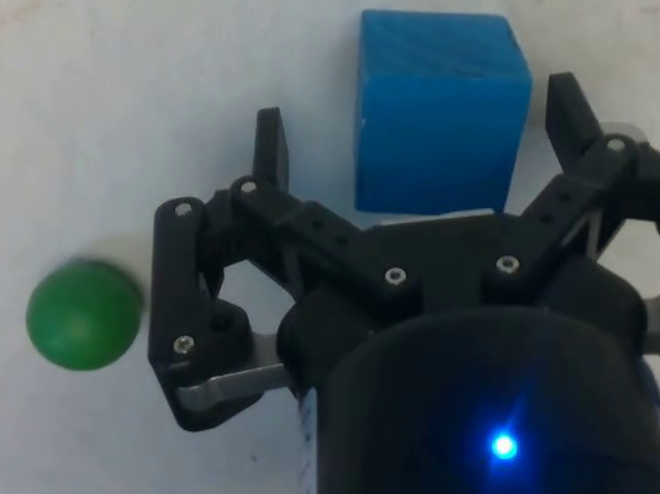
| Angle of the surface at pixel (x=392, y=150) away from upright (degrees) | 88° |
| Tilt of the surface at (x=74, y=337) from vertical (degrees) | 70° |
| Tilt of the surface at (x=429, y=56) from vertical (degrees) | 0° |
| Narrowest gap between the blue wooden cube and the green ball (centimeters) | 11.6 cm |
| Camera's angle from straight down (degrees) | 38° |
